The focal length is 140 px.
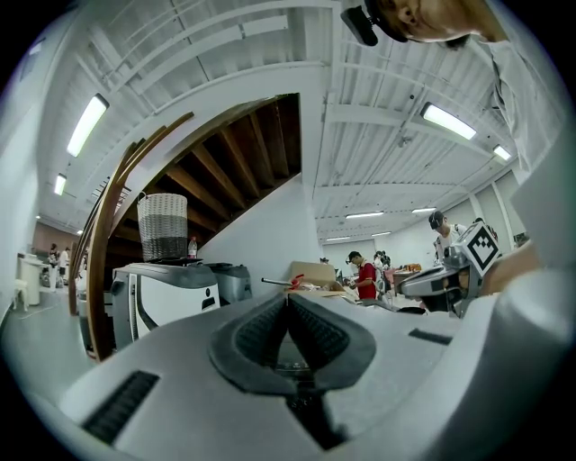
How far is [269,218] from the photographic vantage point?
203.0 cm

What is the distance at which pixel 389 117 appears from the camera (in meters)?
1.059

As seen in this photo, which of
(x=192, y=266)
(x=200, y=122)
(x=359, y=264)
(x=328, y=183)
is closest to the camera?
(x=192, y=266)

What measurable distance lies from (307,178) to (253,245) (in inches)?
54.01

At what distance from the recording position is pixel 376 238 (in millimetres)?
5315

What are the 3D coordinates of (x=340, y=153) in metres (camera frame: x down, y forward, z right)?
(-1.214, 1.958, 0.875)

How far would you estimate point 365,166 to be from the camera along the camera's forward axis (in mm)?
2248

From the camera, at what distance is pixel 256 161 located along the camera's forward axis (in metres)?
1.508

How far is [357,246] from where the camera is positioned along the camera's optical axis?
5.107 metres

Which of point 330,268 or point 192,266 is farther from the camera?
point 330,268

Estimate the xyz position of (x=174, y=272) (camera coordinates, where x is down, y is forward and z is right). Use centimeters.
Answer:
(23.6, 57.9, -59.7)

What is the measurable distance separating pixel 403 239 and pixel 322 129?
6243 mm

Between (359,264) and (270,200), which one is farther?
(359,264)

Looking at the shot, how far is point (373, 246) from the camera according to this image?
5.113 metres

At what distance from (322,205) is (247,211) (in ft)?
7.731

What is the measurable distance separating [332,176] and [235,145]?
2018 millimetres

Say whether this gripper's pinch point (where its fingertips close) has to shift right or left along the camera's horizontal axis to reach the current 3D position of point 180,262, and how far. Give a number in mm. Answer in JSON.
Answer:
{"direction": "left", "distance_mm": 651}

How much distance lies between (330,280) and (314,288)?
0.511 meters

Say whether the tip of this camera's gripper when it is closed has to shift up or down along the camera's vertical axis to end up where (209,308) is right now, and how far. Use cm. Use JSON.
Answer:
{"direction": "down", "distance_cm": 45.1}

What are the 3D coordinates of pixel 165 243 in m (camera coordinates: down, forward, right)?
(0.099, 0.689, -0.773)

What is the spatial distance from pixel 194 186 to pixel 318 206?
3129 mm

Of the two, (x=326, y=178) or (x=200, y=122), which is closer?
(x=200, y=122)

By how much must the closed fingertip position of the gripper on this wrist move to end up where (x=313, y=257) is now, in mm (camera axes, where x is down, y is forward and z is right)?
(374, 1833, 386)

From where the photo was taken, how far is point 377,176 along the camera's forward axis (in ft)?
8.363

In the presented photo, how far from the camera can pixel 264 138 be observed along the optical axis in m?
1.363

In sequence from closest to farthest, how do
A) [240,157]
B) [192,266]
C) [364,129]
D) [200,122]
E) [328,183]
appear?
[192,266] → [200,122] → [240,157] → [364,129] → [328,183]

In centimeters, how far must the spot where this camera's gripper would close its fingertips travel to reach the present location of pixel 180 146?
130.5
